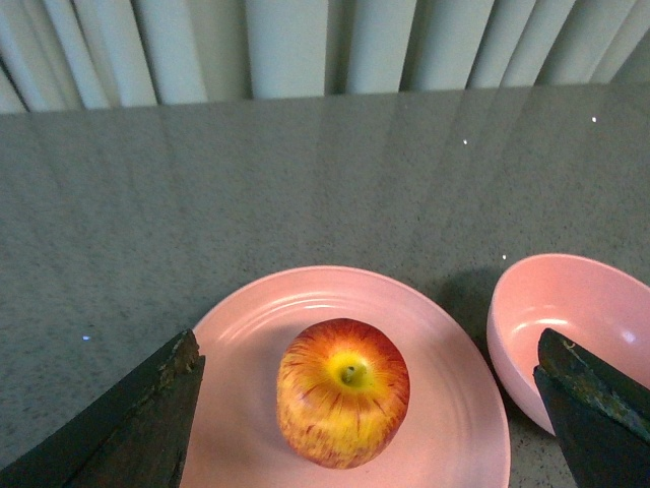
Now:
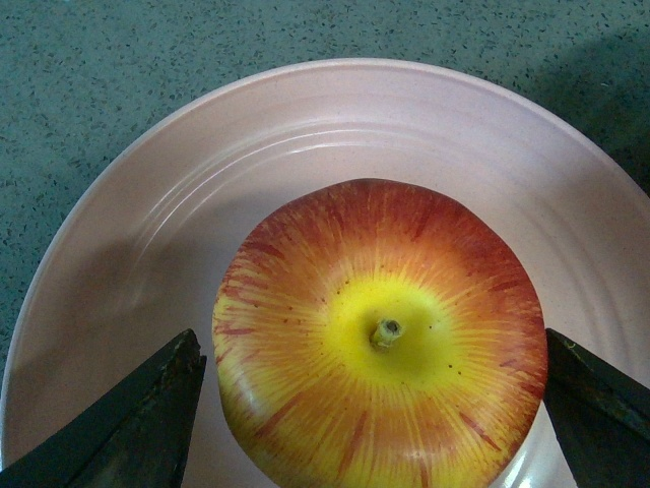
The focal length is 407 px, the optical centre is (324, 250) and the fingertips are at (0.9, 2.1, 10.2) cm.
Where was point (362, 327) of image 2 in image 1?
[340, 370]
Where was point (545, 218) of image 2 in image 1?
[435, 355]
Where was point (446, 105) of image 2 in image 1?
[387, 294]
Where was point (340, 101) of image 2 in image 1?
[334, 285]
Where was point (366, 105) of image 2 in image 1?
[347, 289]
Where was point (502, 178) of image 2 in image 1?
[413, 333]
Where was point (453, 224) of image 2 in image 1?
[377, 336]
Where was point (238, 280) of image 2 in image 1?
[296, 347]
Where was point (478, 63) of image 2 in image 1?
[408, 274]
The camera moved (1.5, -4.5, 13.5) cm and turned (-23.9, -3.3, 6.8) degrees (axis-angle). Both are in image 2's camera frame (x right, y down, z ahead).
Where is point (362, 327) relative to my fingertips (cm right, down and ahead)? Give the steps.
Same point in image 1: (340, 370)
Lens distortion: small
Without the rotation = (340, 370) rotated by (23.9, 3.3, -6.8) degrees = (367, 193)
Parallax in y = 193 - 327 = -134 px
Pixels from centre = 193 - 250 = -57 px
Depth = (focal length * move down - pixels from centre * move ahead) / parallax = (407 * (-4.5) - (-57) * 13.5) / (-134) = (-1831.5 - (-769.5)) / (-134) = -1062 / (-134) = 7.9 cm
Right of the camera = (x - centre x) * depth / focal length = (362 - 324) * 7.9 / 407 = 0.7 cm
Down from the camera = (y - centre y) * depth / focal length = (327 - 250) * 7.9 / 407 = 1.5 cm
Offset = (right, down, depth) - fingertips = (0.7, 1.5, 7.9) - (0.9, 2.1, 10.2) = (-0.2, -0.6, -2.3) cm
Between the fingers? maybe
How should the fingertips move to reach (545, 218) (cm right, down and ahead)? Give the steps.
Same point in image 1: (435, 355)
Lens distortion: small
Without the rotation = (435, 355) rotated by (23.9, 3.3, -6.8) degrees = (461, 168)
Parallax in x = 461 - 545 = -84 px
Pixels from centre = 461 - 324 = 137 px
Depth = (focal length * move right - pixels from centre * move ahead) / parallax = (407 * 1.5 - 137 * 13.5) / (-84) = (610.5 - 1849.5) / (-84) = -1239 / (-84) = 14.8 cm
Right of the camera = (x - centre x) * depth / focal length = (545 - 324) * 14.8 / 407 = 8.0 cm
Down from the camera = (y - centre y) * depth / focal length = (218 - 250) * 14.8 / 407 = -1.2 cm
Offset = (right, down, depth) - fingertips = (8.0, -1.2, 14.8) - (0.9, 2.1, 10.2) = (7.1, -3.3, 4.6) cm
Between the fingers? no
